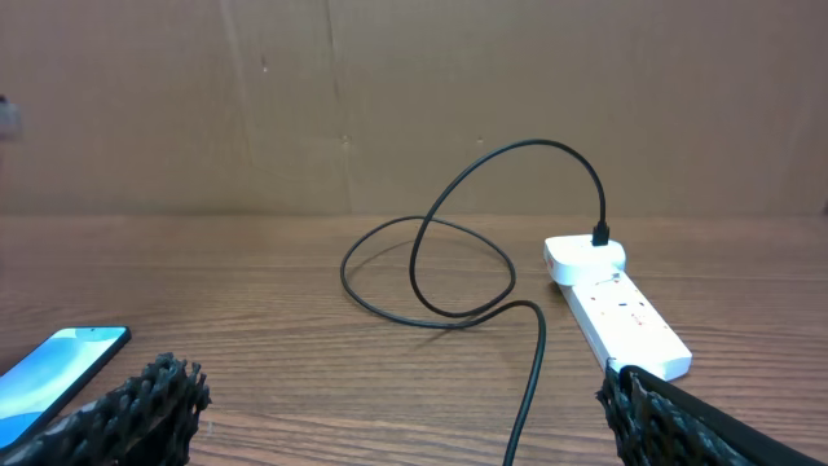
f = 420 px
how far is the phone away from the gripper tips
0.411 m
